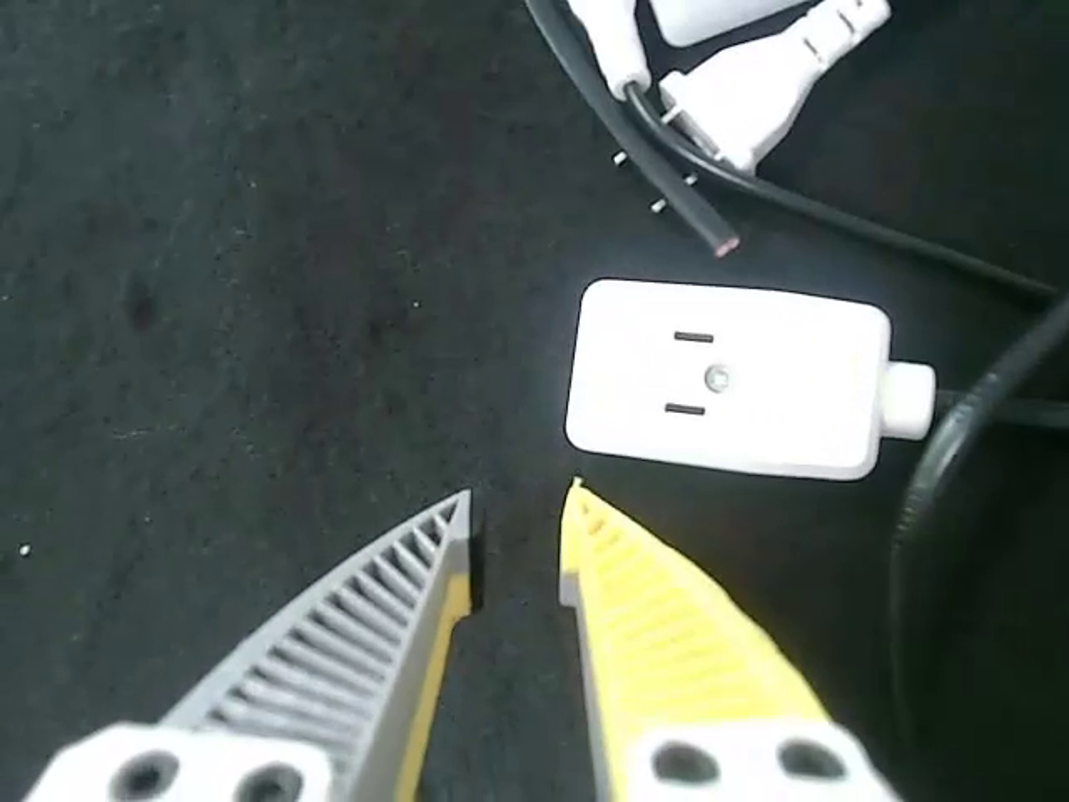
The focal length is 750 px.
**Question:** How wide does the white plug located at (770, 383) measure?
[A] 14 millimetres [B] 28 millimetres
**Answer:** [B] 28 millimetres

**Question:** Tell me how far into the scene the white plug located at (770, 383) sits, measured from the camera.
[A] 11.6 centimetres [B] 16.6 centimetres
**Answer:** [A] 11.6 centimetres

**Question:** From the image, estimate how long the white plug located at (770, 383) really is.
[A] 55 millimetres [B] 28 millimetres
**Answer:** [A] 55 millimetres

